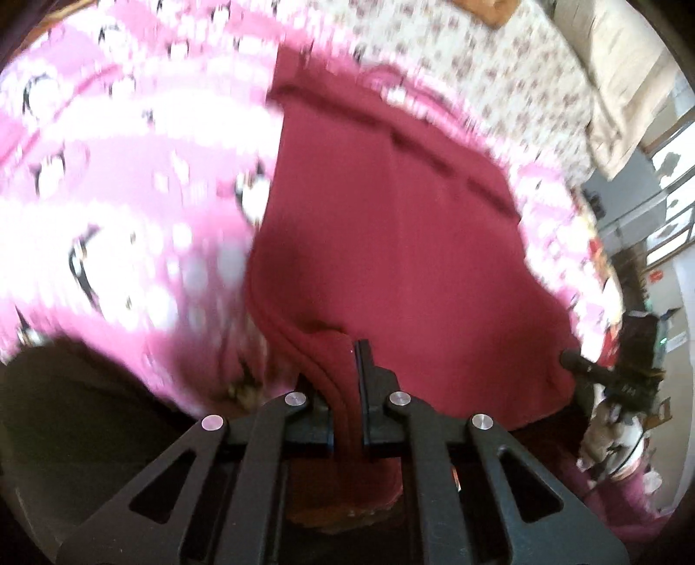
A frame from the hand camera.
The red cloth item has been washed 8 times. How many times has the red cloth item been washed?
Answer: 8 times
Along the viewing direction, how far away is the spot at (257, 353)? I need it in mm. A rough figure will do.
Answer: ~150 millimetres.
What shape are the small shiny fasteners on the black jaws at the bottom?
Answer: Round
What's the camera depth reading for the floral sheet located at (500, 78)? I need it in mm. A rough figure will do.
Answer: ~431 millimetres.
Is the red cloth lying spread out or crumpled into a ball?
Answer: Mostly spread out
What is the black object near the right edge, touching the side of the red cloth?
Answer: It looks like a second black gripper.
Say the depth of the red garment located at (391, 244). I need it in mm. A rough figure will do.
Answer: ~204 millimetres.
